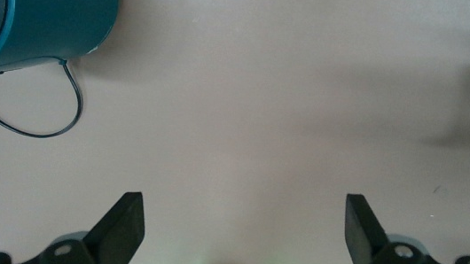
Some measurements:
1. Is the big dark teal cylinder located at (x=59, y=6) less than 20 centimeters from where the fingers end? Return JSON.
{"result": false}
